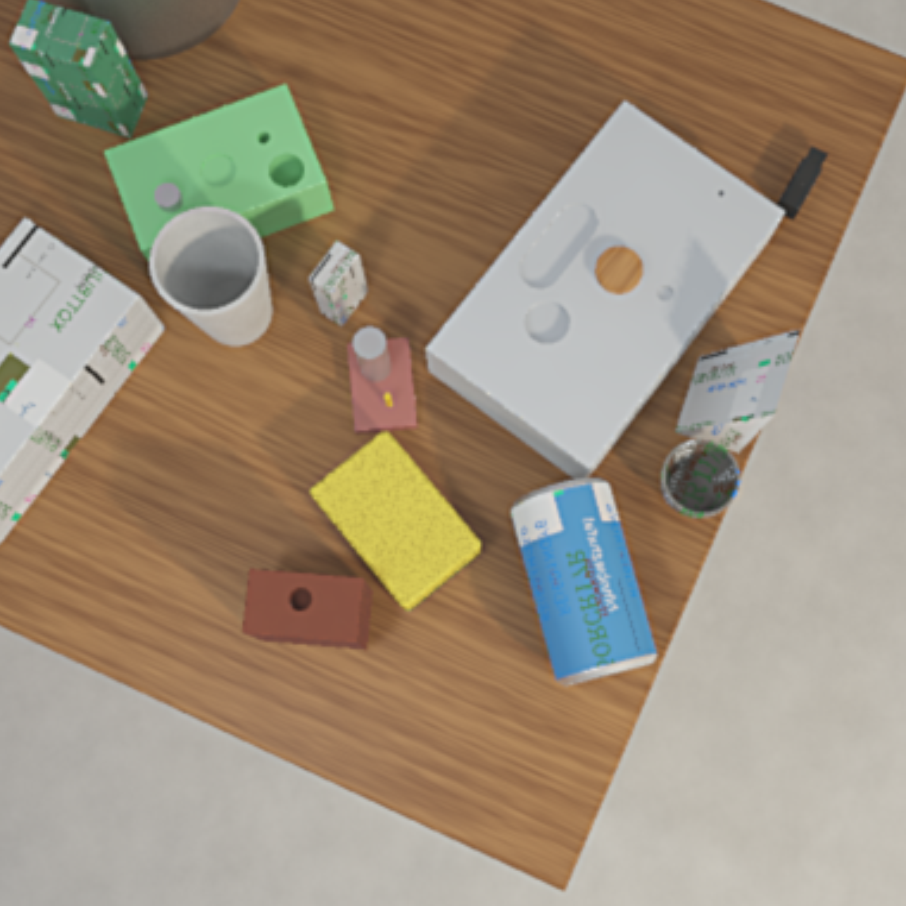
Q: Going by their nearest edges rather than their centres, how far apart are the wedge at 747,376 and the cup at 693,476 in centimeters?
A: 1
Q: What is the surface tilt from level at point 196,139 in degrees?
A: 0
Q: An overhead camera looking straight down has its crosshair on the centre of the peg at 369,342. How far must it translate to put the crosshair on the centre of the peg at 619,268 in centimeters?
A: 17
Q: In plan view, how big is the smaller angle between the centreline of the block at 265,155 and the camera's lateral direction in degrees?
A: 22
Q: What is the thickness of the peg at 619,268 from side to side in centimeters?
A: 3
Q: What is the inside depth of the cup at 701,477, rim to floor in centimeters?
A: 4
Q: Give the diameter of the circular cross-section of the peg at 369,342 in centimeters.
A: 2
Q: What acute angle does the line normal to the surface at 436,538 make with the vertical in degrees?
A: 0
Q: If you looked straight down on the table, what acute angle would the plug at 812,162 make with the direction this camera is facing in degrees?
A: 35
